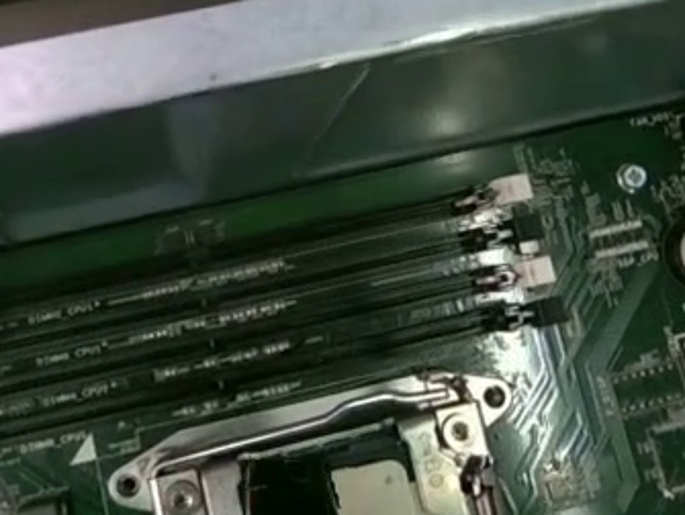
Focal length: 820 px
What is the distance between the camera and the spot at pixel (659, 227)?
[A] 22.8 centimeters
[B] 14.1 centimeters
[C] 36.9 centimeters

[A]

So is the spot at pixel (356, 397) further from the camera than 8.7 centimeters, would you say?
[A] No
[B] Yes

[B]

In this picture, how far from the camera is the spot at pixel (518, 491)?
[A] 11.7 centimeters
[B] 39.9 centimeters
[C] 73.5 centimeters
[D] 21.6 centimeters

[D]

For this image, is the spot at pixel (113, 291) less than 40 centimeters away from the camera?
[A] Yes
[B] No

[A]

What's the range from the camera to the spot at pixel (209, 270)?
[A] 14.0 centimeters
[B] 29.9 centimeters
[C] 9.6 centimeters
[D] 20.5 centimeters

[D]

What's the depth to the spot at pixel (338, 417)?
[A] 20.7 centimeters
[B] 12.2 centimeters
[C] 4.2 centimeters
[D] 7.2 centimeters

[A]

